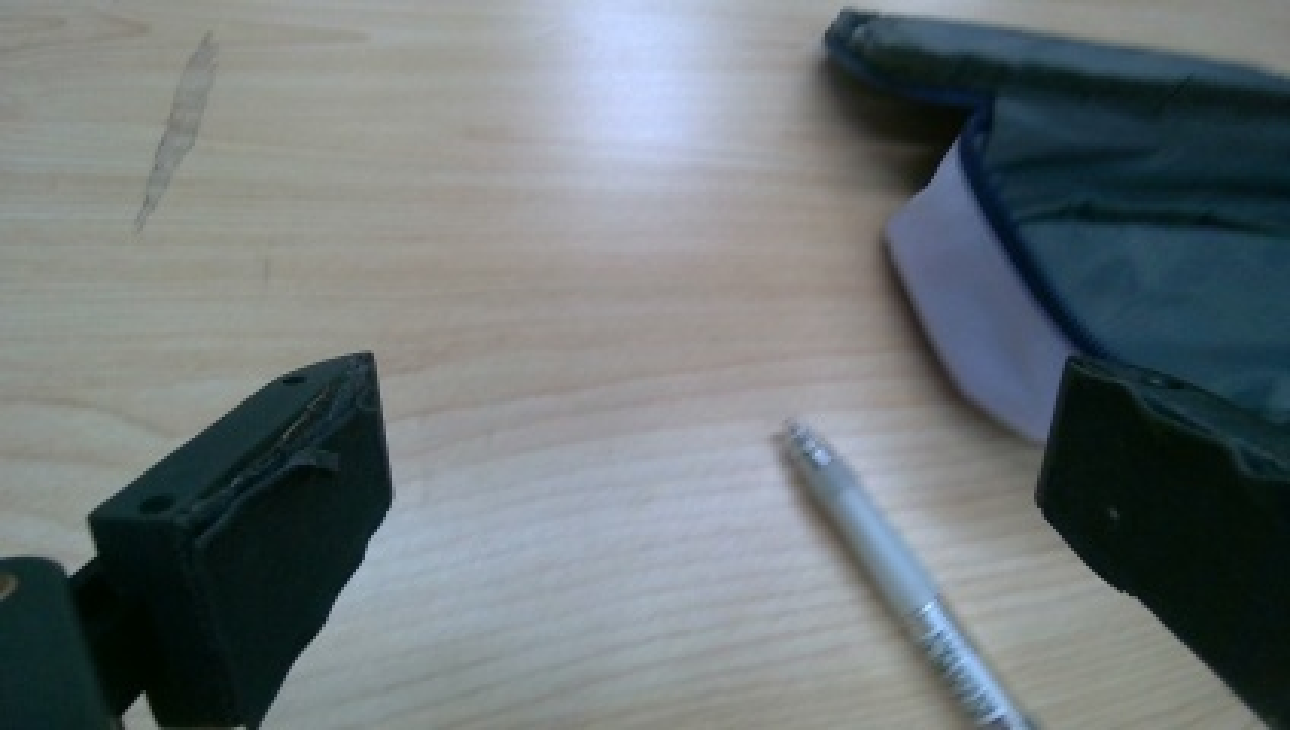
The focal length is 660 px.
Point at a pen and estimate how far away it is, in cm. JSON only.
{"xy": [908, 585], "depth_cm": 15.1}
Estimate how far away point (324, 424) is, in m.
0.07
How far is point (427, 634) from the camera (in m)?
0.14
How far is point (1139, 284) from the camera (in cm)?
22.0
